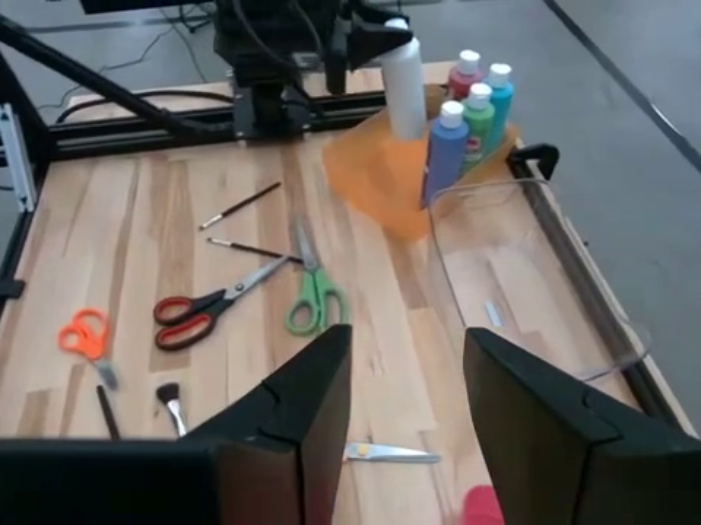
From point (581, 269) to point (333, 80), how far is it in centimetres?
39.7

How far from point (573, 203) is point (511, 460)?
6.729ft

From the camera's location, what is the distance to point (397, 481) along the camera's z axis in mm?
472

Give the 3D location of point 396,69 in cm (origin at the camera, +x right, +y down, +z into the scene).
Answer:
(5.5, -22.7, 55.6)

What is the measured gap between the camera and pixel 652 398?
1.657ft

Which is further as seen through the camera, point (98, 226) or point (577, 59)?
point (577, 59)

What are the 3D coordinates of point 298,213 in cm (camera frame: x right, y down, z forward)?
(-7.6, -7.2, 70.6)

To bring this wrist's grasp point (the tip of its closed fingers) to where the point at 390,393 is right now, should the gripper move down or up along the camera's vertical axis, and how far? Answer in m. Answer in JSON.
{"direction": "down", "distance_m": 0.127}

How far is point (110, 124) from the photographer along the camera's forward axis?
80.7cm

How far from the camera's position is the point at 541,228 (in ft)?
2.234

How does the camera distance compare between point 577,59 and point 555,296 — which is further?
point 577,59

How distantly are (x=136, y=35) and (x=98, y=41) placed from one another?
0.203 metres

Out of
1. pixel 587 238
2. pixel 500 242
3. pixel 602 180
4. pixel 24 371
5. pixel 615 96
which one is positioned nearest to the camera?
pixel 24 371

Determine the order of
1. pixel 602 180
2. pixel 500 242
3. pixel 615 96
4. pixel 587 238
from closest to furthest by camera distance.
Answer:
pixel 500 242
pixel 587 238
pixel 602 180
pixel 615 96

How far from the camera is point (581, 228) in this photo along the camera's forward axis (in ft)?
5.971

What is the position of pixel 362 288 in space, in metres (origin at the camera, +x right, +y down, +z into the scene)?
(0.017, 0.033, 0.621)

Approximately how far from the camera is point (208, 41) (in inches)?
104.39

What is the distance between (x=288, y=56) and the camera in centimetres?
56.1

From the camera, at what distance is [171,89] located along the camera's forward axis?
0.903 m

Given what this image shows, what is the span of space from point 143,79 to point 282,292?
7.376 ft

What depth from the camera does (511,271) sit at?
2.074ft

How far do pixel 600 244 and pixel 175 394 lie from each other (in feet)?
5.606

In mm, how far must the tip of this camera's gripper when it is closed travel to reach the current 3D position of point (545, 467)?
45

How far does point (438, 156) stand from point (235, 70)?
336mm

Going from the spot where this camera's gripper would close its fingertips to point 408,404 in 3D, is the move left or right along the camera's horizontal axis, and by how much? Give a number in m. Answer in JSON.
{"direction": "right", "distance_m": 0.050}

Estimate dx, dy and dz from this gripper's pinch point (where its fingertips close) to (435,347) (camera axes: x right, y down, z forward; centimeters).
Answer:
(8.8, 8.3, 45.5)

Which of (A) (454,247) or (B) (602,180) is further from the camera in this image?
(B) (602,180)
